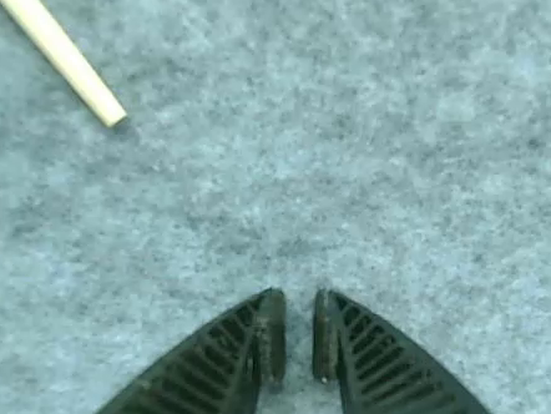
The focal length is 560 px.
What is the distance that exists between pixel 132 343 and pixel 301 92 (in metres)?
0.062

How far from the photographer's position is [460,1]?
11.3 cm

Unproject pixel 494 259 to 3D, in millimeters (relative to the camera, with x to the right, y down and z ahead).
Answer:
(48, 12, 121)

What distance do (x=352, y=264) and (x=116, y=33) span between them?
6.6cm

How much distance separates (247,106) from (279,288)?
1.51 inches

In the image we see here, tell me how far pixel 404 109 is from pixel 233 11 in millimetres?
40

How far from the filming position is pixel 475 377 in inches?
4.91

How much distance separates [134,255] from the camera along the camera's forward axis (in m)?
0.118

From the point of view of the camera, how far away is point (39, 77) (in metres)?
0.113

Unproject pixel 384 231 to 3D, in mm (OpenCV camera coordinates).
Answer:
(23, 5, 119)

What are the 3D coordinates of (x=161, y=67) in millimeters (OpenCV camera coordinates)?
(-22, -27, 113)

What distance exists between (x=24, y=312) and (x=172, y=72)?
0.056 meters

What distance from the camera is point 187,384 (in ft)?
0.300

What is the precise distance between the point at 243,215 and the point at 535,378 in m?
0.076

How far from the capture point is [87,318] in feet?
0.391

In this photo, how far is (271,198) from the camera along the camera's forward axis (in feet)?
0.385

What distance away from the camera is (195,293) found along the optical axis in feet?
0.392

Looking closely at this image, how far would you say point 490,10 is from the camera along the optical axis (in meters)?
0.114
